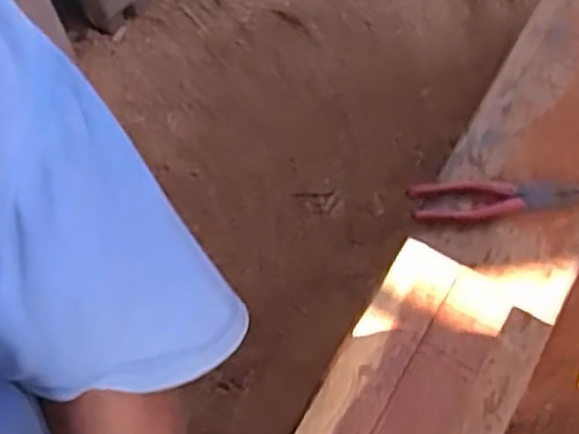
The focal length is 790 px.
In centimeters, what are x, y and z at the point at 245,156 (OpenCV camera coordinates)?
(-9.3, -12.5, 164.2)

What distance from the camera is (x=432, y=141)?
167.0cm

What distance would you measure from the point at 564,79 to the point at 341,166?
725mm

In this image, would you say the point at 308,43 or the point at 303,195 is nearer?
the point at 303,195

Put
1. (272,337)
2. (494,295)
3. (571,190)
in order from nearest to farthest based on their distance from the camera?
(494,295) < (571,190) < (272,337)

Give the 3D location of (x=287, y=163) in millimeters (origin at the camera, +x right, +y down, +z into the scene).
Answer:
(-4, -112, 1637)

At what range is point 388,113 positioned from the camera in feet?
5.650

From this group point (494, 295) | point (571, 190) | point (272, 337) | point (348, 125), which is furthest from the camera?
point (348, 125)

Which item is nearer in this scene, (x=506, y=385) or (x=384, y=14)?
(x=506, y=385)

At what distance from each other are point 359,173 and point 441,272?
3.031 ft

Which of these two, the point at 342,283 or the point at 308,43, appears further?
the point at 308,43

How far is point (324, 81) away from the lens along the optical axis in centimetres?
177.4

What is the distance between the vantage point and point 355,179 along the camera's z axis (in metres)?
1.616

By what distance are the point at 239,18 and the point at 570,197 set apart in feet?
3.776

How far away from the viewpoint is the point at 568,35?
992 mm

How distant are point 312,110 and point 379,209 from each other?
0.298 metres

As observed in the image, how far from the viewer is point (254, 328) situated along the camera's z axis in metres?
1.522

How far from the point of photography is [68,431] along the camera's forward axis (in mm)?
435

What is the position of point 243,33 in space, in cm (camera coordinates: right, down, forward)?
(-10.7, -42.4, 182.0)

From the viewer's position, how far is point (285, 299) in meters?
1.533

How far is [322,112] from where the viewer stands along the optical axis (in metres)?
1.725

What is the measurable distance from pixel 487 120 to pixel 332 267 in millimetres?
664

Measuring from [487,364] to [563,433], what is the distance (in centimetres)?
13.0
